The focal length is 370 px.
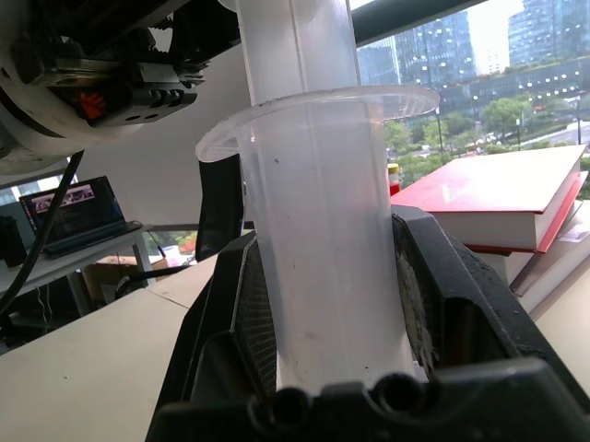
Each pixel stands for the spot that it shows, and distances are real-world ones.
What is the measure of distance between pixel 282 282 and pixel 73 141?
0.461ft

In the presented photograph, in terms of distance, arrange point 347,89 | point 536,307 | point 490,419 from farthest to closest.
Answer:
1. point 536,307
2. point 347,89
3. point 490,419

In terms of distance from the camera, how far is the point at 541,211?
0.298 meters

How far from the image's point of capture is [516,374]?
0.181 ft

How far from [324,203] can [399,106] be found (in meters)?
0.028

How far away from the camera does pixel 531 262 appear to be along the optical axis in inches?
14.76

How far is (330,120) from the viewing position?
7.8cm

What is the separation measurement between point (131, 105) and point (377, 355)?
0.357ft

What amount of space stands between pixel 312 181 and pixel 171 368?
4.6cm

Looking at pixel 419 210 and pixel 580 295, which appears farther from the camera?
pixel 580 295

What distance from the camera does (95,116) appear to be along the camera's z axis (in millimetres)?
136

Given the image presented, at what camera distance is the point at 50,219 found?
0.227 meters

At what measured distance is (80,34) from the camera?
0.351ft

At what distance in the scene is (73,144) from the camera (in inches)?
6.83

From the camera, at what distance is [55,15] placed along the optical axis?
0.345ft

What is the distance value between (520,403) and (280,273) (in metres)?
0.052

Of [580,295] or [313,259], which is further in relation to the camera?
[580,295]

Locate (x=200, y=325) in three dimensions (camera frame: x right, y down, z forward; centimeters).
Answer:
(-1.6, 1.9, 6.7)

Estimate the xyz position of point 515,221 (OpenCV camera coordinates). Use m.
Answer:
(0.195, 0.000, 0.311)

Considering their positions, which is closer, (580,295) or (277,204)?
(277,204)

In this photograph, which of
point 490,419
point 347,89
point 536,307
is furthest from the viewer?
point 536,307

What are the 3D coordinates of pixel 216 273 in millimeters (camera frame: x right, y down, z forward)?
(-16, 12, 82)
